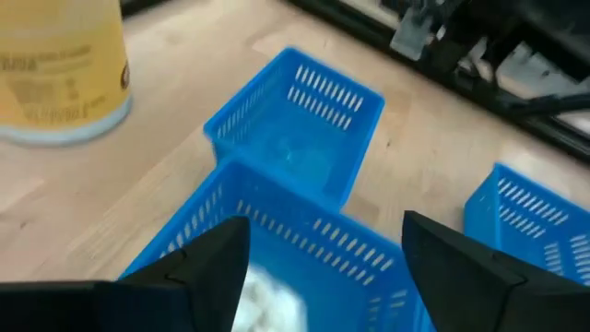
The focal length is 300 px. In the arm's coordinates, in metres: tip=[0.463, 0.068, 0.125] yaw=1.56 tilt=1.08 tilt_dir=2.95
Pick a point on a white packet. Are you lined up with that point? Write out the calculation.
White packet: at (263, 295)
Going straight down, the gripper lands at: (257, 309)
Error right in the image ≈ 0.004 m
Error up in the image ≈ 0.009 m
Image right, in the arm's axes = (cos(yaw), sin(yaw)) = (cos(1.56), sin(1.56)) = (0.011, 1.000)
Image up, in the arm's axes = (-sin(yaw), cos(yaw)) = (-1.000, 0.011)
Move = error right · image right + error up · image up = 0.004 · (0.011, 1.000) + 0.009 · (-1.000, 0.011) = (-0.009, 0.004) m
Goal = tip + move = (0.463, 0.068) + (-0.009, 0.004) = (0.454, 0.072) m
Distance to move = √((-0.009)² + 0.004²) = 0.010 m
Lined up (within 0.02 m)? 0.010 < 0.02, so yes
